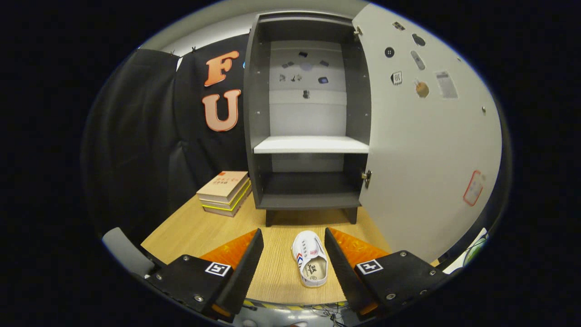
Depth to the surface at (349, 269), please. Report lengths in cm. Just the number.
7.0
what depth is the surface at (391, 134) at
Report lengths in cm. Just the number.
26.8
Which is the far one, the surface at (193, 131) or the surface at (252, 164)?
surface at (193, 131)
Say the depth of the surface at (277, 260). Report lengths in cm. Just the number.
34.3
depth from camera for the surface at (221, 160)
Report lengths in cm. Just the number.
94.2
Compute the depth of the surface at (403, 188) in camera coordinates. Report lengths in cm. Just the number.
23.6
